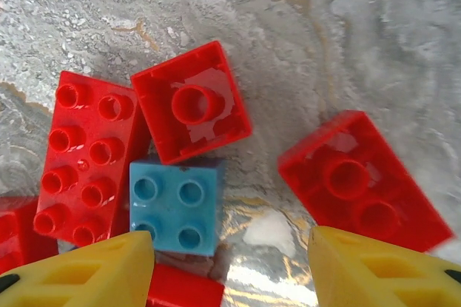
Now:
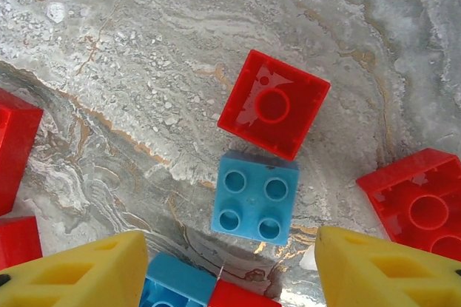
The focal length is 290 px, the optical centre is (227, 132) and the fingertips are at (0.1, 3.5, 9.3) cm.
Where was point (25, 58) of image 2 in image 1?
out of view
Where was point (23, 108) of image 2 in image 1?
out of view
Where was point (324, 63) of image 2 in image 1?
[255, 10]
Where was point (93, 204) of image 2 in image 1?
[12, 190]
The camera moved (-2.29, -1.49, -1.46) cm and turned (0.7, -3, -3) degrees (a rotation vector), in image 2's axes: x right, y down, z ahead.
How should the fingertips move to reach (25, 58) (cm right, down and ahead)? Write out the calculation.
Same point in image 1: out of view, so can't triangulate
Estimated depth: about 15.2 cm
Right of the camera: about -10.7 cm
Down from the camera: about -4.0 cm
Offset = (right, down, depth) - fingertips = (-10.7, -4.0, 15.2) - (0.1, 3.5, 9.3) = (-10.8, -7.5, 5.9) cm
Would closing now pinch that exact spot? no
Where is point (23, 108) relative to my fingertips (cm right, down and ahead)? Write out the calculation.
Same point in image 1: out of view, so can't triangulate
Estimated depth: about 14.2 cm
Right of the camera = (x - centre x) * depth / focal length = (23 - 227) * 14.2 / 290 = -10.0 cm
Down from the camera = (y - centre y) * depth / focal length = (108 - 132) * 14.2 / 290 = -1.2 cm
Offset = (right, down, depth) - fingertips = (-10.0, -1.2, 14.2) - (0.1, 3.5, 9.3) = (-10.1, -4.7, 4.9) cm
Would closing now pinch that exact spot? no
